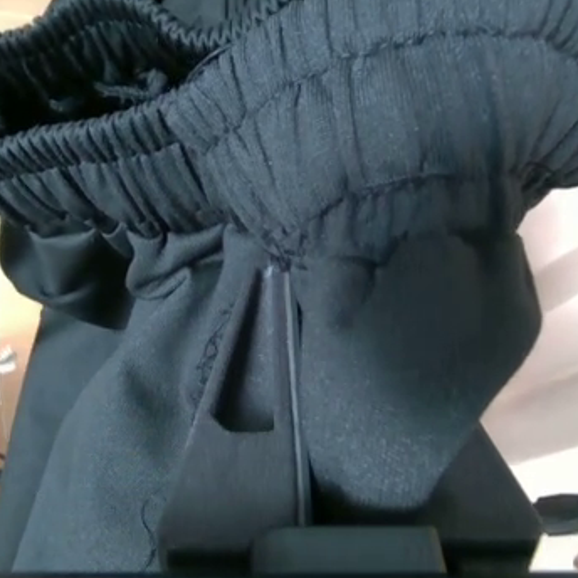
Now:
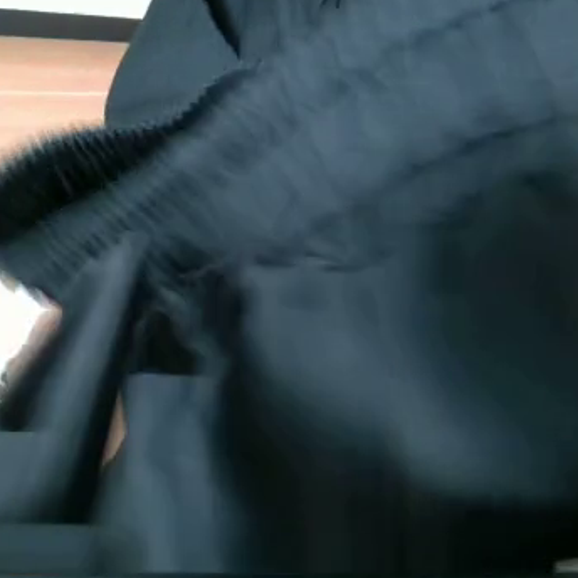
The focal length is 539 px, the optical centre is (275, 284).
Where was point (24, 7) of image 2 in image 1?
out of view
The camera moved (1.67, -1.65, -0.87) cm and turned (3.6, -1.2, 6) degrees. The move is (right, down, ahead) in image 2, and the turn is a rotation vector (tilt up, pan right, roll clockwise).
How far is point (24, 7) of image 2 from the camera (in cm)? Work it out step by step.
Same point in image 1: out of view, so can't triangulate
Estimated depth: about 154.8 cm
